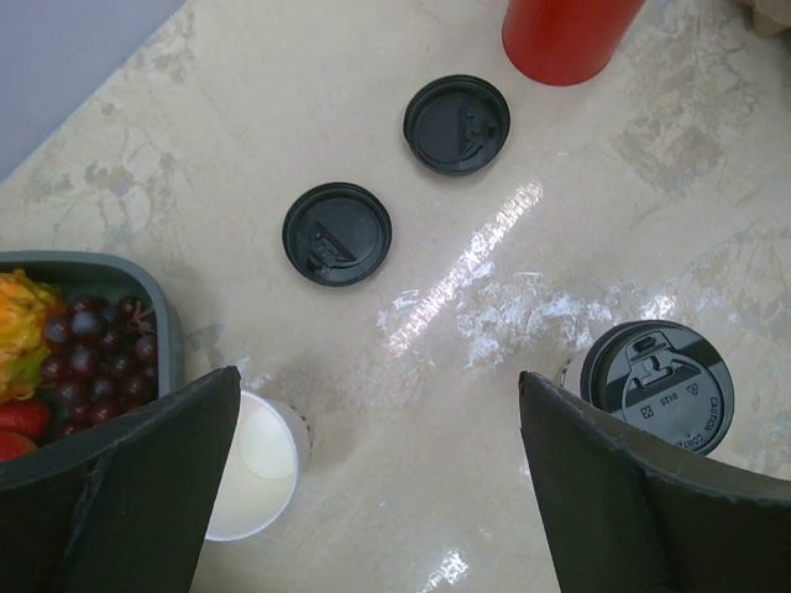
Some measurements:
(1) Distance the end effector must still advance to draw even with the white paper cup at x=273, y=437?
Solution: 101 millimetres.
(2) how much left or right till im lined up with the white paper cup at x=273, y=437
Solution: Left 99 millimetres.
